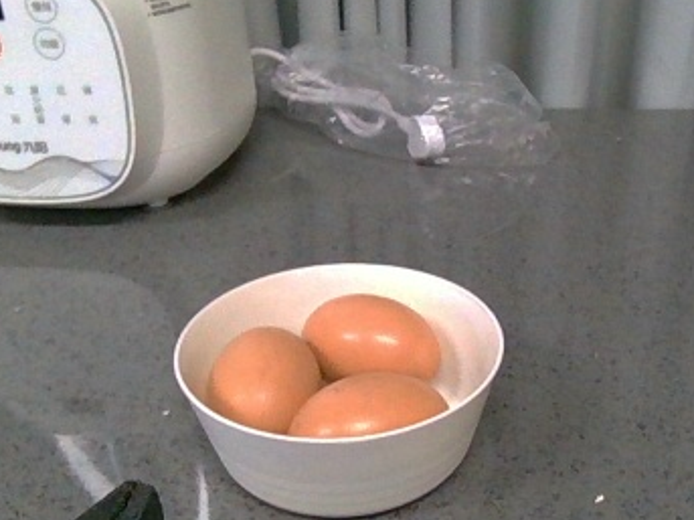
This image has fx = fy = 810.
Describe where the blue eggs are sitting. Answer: The eggs are brown rather than blue, and they are sitting in a white bowl.
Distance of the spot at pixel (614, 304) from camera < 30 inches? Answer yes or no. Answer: yes
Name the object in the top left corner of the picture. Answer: A light-colored kitchen appliance with a control panel
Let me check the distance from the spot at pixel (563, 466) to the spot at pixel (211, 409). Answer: about 5.2 inches
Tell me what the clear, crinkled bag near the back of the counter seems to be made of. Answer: It seems to be made of thin, transparent plastic.
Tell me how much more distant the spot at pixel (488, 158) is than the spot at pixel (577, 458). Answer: about 11.6 inches
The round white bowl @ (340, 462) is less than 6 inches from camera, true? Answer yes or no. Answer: no
